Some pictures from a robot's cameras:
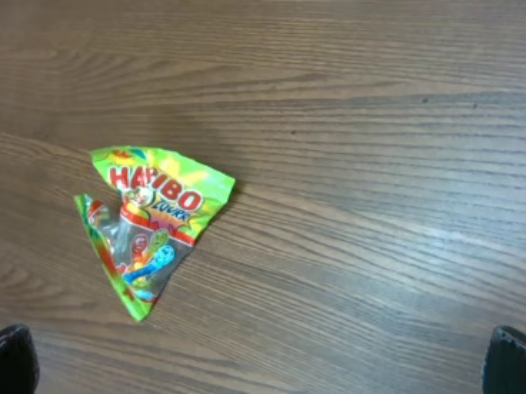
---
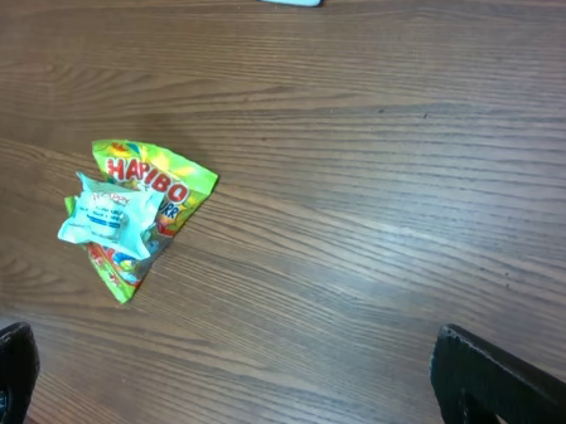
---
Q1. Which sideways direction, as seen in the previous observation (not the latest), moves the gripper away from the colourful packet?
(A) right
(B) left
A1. (A) right

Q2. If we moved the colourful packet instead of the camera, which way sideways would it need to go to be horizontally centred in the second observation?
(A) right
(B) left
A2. (A) right

